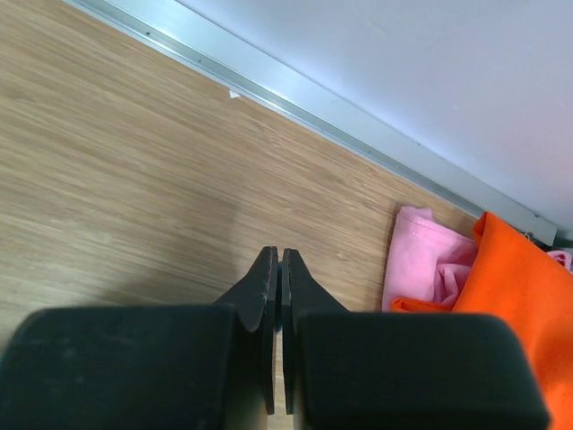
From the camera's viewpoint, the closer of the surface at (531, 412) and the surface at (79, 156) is the surface at (531, 412).
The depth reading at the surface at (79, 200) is 17.7 cm.
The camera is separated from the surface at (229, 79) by 21.9 cm.
